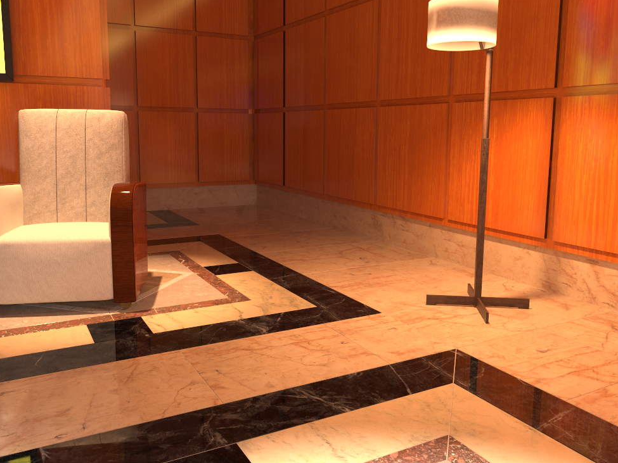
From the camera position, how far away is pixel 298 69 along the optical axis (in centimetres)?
530

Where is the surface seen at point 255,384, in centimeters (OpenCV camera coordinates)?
(-18, 52, 195)

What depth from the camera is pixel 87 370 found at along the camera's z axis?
2.04 metres

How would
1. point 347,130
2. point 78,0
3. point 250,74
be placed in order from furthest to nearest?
point 250,74, point 347,130, point 78,0

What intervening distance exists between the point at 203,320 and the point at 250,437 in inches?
40.3

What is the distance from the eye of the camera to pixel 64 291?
2637 millimetres

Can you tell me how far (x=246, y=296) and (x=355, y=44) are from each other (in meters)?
2.46

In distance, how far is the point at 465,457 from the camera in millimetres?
1525

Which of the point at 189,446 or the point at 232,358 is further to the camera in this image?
the point at 232,358

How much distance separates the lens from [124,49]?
18.2 ft

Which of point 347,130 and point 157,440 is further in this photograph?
point 347,130

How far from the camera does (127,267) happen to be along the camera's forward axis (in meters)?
2.67

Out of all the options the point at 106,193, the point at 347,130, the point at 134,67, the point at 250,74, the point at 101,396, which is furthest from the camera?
the point at 250,74

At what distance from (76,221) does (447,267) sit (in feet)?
7.30

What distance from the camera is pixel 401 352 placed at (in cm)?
223

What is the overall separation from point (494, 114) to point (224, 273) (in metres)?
1.85

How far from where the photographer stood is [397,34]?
397 cm

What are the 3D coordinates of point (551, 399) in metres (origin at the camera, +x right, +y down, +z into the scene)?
(0.79, 0.55, 1.85)

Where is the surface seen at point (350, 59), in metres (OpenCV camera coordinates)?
(0.34, -1.40, 4.52)

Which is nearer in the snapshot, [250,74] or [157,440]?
[157,440]

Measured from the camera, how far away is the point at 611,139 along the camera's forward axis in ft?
8.67

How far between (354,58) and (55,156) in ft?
8.18

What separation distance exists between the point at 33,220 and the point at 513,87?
2.69 m
